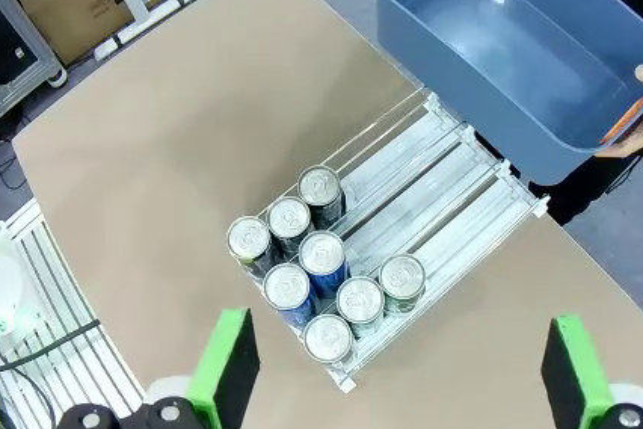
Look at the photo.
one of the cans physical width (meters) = 0.046
